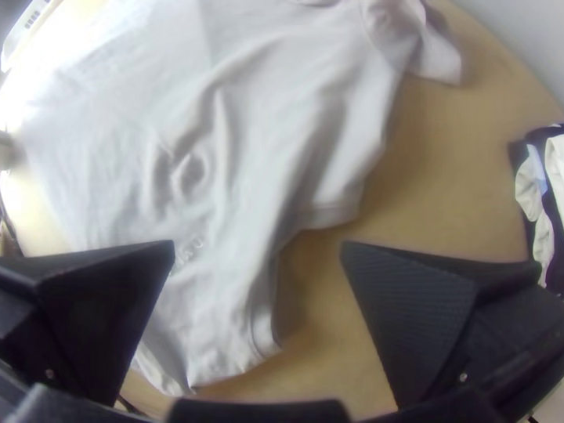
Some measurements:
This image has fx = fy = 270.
Prompt: Need the camera-distance difference: the surface at x=301, y=36 minus the surface at x=82, y=348. Report lengths in cm.
Response: 21.8

Prompt: Out of the surface at x=66, y=150 and the surface at x=459, y=63, which one is the farther away?
Response: surface at x=66, y=150

Prompt: If you stretched a string from the surface at x=259, y=319 straight to the surface at x=459, y=63, how long would it be? Report lengths in cm.
Response: 37.0

Prompt: For this image, determine the depth of the surface at x=268, y=345. Report lengths in cm.
Response: 22.9

Prompt: What's the camera's distance to the surface at x=259, y=319? Report lengths in cm.
Response: 23.4

Prompt: I want to know how far the surface at x=268, y=345 is from the surface at x=301, y=36. Report lengths in cm.
Response: 33.2

Prompt: How far away does the surface at x=106, y=98 sit from the point where this was shot? Report lengths in cm.
Response: 29.2

